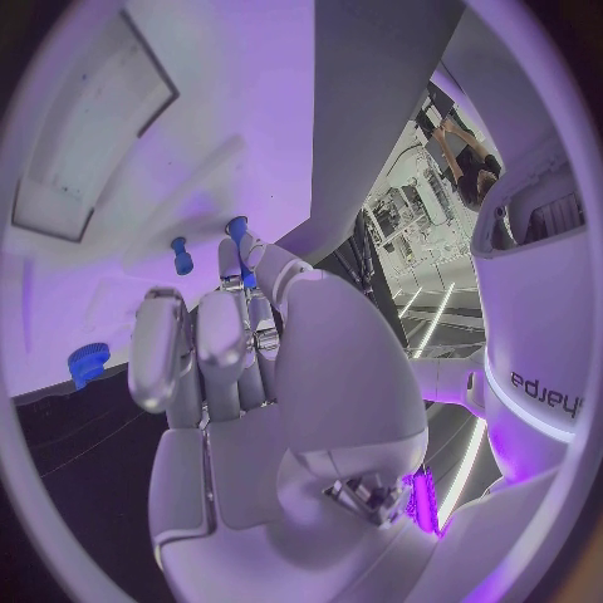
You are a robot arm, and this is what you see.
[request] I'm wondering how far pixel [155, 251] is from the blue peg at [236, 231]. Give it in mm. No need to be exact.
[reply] 65 mm
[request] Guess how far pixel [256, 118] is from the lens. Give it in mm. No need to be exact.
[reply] 72 mm
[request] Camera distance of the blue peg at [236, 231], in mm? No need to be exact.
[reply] 125 mm
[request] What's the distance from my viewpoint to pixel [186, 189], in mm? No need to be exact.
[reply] 79 mm
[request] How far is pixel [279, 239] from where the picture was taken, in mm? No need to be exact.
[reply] 242 mm
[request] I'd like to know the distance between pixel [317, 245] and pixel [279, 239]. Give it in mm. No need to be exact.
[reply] 200 mm
